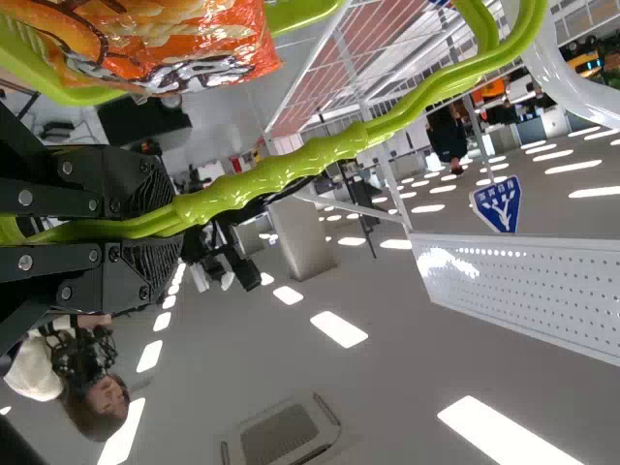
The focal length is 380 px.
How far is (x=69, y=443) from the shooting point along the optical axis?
365.7 cm
